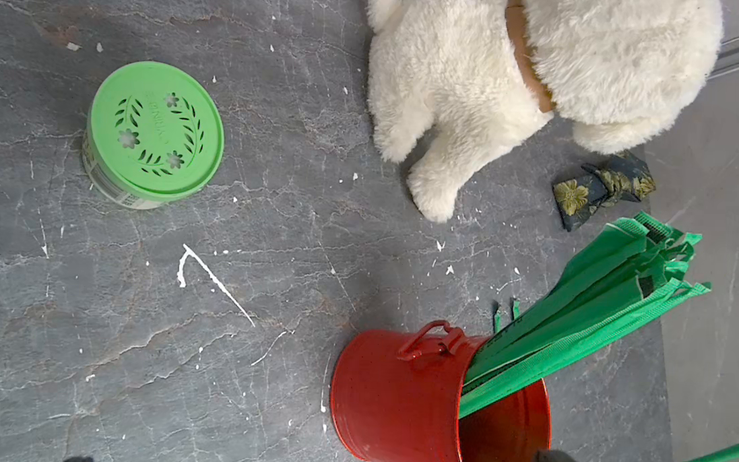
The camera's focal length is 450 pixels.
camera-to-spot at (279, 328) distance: 12.1 inches
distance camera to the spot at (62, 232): 8.9 inches
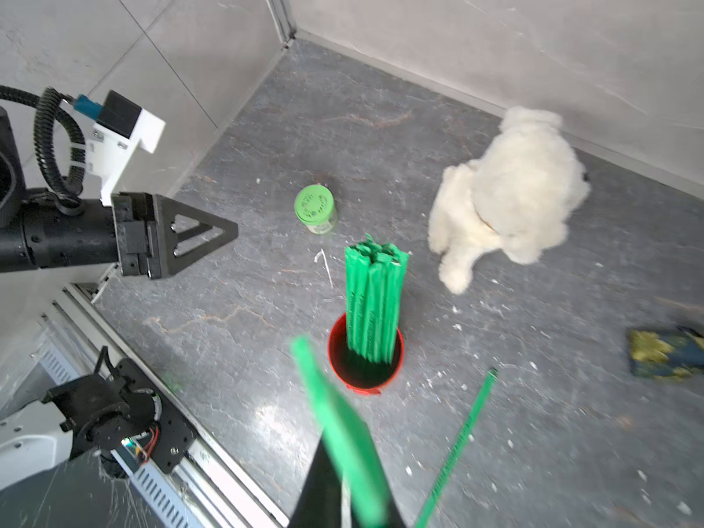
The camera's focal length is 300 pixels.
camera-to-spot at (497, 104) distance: 21.6 inches
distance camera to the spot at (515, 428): 16.1 inches
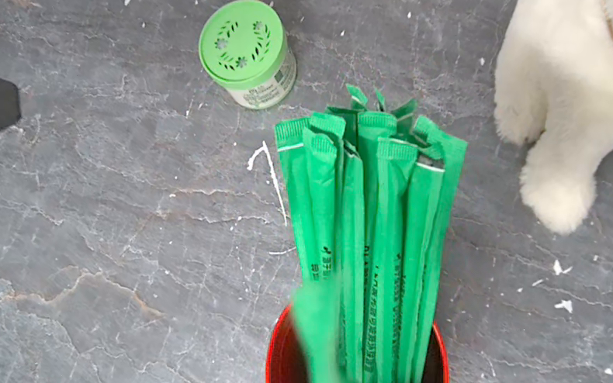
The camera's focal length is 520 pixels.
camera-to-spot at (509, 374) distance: 13.6 inches
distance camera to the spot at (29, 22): 20.7 inches
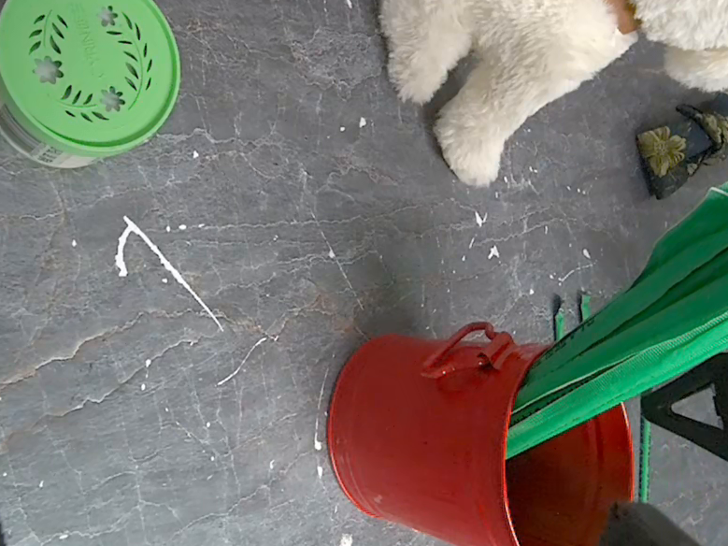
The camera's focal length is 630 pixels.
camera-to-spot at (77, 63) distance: 8.4 inches
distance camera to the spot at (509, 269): 17.5 inches
